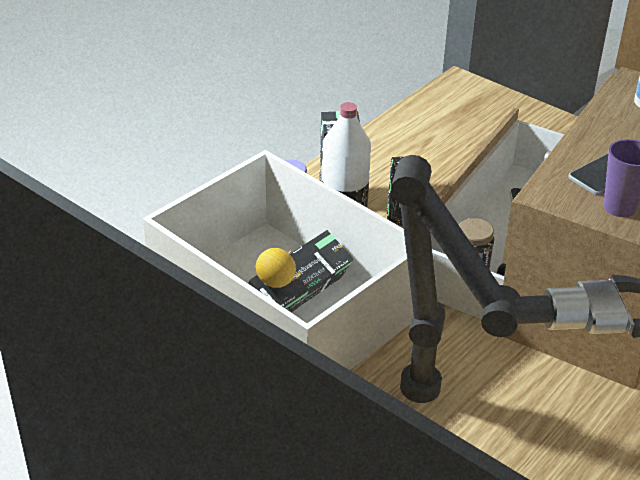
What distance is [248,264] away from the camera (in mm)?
2106

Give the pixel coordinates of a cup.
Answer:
(623, 178)

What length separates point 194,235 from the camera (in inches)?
80.85

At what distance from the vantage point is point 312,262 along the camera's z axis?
199.2 centimetres

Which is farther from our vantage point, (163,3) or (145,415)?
(163,3)

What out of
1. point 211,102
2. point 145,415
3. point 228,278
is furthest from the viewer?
point 211,102

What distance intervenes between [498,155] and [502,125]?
0.061m

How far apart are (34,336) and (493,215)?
0.949 meters

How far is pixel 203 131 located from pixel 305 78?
0.482m

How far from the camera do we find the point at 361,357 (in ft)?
6.261

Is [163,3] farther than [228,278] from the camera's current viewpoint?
Yes

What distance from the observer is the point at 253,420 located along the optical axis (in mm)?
1435

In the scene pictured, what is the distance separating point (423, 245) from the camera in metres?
1.652

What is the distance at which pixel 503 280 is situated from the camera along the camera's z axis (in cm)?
191.4

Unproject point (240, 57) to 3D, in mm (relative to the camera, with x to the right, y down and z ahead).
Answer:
(-289, -664, 4027)

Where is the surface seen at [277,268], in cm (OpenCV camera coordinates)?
(-7.2, 4.9, 188.4)

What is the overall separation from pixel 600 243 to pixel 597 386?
0.278 m

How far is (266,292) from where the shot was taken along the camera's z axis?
6.321ft
